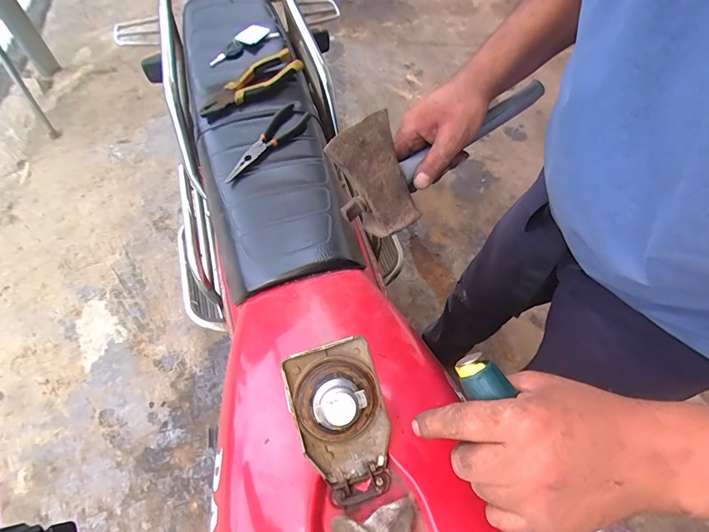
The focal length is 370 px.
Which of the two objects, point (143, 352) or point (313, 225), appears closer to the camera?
point (313, 225)

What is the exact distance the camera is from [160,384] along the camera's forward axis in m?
1.204

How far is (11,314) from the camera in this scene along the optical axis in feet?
4.366

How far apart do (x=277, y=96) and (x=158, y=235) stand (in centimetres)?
109.2

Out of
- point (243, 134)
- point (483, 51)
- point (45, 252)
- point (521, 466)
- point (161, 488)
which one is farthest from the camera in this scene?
point (45, 252)

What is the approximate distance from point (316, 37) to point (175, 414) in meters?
1.142

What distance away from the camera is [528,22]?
37.7 cm

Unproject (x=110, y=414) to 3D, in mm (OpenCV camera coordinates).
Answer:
(-763, 463, 1155)

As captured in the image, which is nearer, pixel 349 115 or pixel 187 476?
pixel 187 476

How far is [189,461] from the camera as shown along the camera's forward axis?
1095 mm

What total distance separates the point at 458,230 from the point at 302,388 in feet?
4.569

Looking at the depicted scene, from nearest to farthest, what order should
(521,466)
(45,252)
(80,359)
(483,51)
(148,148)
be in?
(521,466) < (483,51) < (80,359) < (45,252) < (148,148)

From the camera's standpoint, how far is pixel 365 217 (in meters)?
0.418

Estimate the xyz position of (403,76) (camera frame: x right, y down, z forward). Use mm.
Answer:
(298, -1147, 2241)

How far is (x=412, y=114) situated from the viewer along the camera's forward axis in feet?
1.297

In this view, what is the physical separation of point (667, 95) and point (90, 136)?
7.360 ft

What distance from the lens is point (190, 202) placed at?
821mm

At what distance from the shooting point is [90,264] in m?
1.466

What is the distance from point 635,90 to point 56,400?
157.0 centimetres

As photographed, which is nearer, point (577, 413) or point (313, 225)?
point (577, 413)

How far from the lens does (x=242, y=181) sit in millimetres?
579

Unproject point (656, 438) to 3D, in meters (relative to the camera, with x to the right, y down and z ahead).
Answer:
(0.181, 0.103, 0.221)

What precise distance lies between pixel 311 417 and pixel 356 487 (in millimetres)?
68
